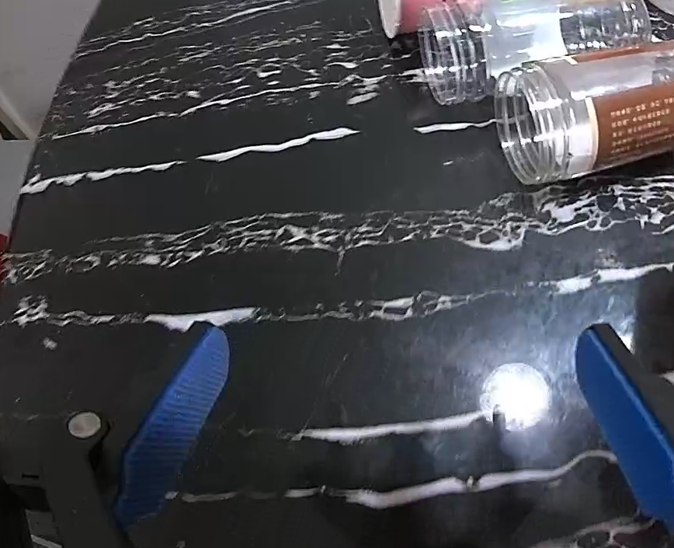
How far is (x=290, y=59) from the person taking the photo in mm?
291

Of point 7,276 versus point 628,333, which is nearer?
point 628,333

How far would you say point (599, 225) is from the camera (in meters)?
0.213

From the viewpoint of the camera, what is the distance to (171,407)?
0.313ft

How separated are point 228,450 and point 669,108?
0.259 meters

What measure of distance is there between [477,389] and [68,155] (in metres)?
0.299

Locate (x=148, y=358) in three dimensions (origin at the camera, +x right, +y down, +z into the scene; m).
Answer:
(-0.096, 0.046, 0.229)

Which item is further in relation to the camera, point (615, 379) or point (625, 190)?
point (625, 190)

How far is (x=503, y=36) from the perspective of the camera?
20.9 centimetres

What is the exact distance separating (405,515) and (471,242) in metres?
0.130

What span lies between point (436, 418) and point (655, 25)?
1.019 ft

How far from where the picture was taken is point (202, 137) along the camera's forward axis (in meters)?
0.277

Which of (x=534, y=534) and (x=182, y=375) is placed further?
(x=534, y=534)

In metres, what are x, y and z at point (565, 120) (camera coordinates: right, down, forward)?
(0.097, -0.063, 0.179)

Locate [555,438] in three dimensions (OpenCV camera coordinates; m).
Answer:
(0.090, 0.075, 0.182)

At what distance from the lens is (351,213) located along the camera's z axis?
0.240 metres

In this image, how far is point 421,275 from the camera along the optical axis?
8.70 inches

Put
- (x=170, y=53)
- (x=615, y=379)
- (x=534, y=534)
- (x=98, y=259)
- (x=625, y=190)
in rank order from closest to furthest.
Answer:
(x=615, y=379) < (x=534, y=534) < (x=625, y=190) < (x=98, y=259) < (x=170, y=53)

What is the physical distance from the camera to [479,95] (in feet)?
0.775

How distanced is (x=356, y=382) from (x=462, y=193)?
108mm

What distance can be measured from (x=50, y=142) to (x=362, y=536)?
326mm

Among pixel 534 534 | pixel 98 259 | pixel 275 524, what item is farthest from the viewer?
pixel 98 259

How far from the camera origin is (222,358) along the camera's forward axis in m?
0.123
